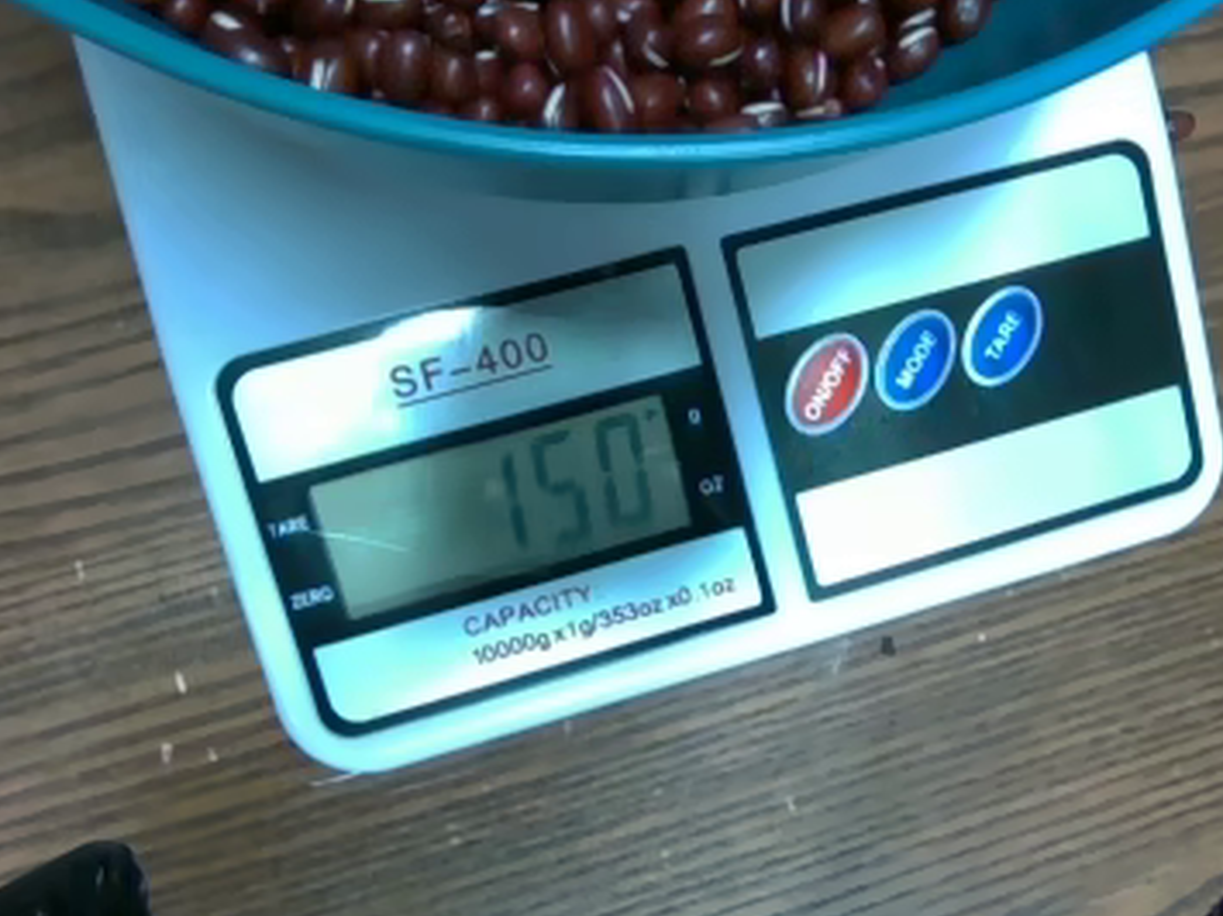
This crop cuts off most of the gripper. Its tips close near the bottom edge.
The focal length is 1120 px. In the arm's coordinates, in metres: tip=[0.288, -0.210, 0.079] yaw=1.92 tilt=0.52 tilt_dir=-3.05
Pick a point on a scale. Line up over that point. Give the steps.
Scale: at (614, 442)
Where the gripper would land: (625, 746)
Gap right in the picture: about -0.004 m
Gap up in the picture: about 0.047 m
Picture right, in the arm's axes = (cos(yaw), sin(yaw)) = (cos(1.92), sin(1.92)) = (-0.342, 0.940)
Picture up, in the arm's axes = (-sin(yaw), cos(yaw)) = (-0.940, -0.342)
Move = gap right * picture right + gap up * picture up = -0.004 * (-0.342, 0.940) + 0.047 * (-0.940, -0.342) = (-0.043, -0.020) m
New position = tip + move = (0.288, -0.210) + (-0.043, -0.020) = (0.245, -0.230) m
Length of the move = sqrt((-0.043)^2 + (-0.020)^2) = 0.047 m
Lined up before the move (within 0.02 m)? 0.047 >= 0.02, so no
